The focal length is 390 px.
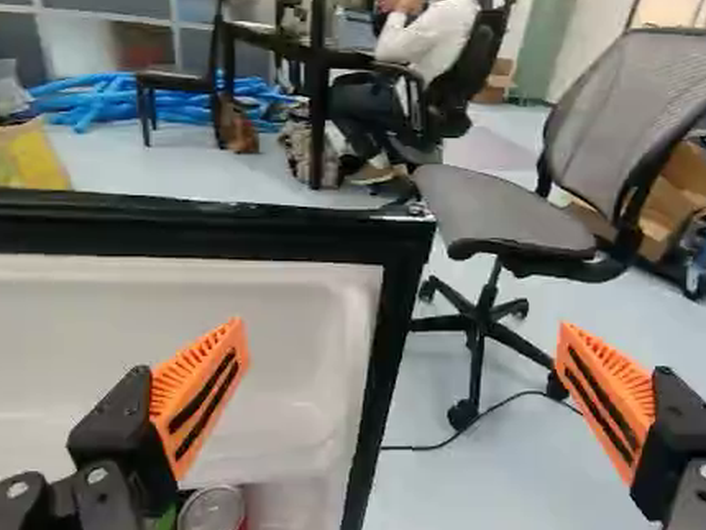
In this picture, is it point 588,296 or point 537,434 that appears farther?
point 588,296

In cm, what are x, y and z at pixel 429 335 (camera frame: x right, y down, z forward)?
(27.7, 25.4, 138.2)

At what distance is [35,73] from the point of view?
9.254 feet

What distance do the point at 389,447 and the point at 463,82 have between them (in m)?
1.535

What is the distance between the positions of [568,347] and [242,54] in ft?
13.370

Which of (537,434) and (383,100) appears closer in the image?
(537,434)

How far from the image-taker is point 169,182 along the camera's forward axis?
7.458ft

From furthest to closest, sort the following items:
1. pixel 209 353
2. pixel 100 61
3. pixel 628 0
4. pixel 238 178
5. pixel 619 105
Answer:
pixel 628 0 → pixel 100 61 → pixel 238 178 → pixel 619 105 → pixel 209 353

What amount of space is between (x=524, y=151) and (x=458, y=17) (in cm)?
252.7

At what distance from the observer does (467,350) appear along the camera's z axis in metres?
1.332

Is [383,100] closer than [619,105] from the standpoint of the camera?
No

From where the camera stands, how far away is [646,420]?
109 millimetres

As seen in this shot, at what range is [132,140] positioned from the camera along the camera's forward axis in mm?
2800

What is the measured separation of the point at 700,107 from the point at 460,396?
3.077ft

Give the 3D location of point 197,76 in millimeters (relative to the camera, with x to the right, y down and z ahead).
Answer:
(-1049, -1296, 2777)

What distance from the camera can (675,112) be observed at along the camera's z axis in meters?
0.749

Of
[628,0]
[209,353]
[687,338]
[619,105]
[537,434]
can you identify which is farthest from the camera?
[628,0]

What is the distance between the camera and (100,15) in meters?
2.898

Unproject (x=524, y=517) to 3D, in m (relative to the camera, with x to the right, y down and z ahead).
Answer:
(0.398, 0.586, 0.879)

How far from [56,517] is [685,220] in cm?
268.3

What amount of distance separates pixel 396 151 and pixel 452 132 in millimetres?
410

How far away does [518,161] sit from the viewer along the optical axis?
133.87 inches

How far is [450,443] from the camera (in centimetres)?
103.0
